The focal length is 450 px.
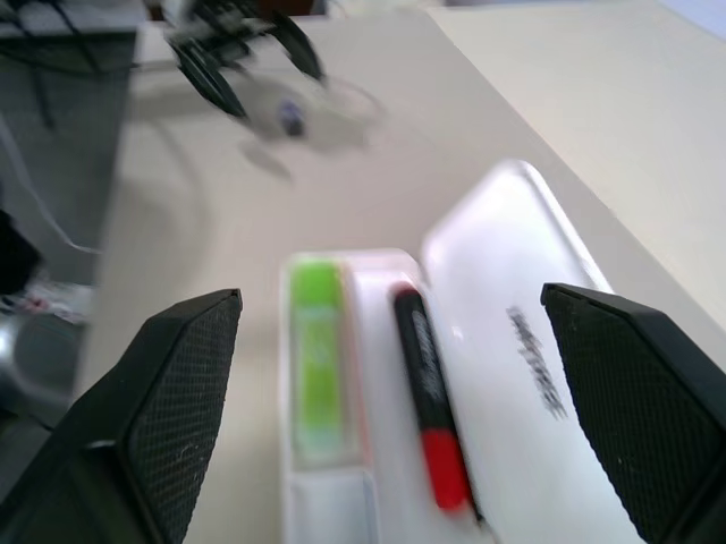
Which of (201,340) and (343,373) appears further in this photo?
(343,373)

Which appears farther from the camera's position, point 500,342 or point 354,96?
point 354,96

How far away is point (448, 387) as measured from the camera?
0.243 m

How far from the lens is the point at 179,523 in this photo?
6.6 cm

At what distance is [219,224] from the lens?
336 mm

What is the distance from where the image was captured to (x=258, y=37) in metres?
0.371

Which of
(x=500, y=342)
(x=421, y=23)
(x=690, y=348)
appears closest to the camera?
(x=690, y=348)

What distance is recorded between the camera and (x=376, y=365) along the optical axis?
265 millimetres

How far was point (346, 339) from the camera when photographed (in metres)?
0.266

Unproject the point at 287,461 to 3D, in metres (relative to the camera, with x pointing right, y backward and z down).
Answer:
(-0.035, -0.227, 0.097)

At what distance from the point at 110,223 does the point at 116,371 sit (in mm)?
313

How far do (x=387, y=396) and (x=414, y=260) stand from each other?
9.4cm

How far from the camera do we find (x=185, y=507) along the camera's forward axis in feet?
0.223

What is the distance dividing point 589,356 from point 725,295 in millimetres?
311

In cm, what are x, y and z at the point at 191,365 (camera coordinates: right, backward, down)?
(-2.7, -7.2, 1.5)

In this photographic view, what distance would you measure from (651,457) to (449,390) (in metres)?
0.181

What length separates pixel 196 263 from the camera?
312 mm

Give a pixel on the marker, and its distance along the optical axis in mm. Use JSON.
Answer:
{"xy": [430, 408], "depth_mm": 231}
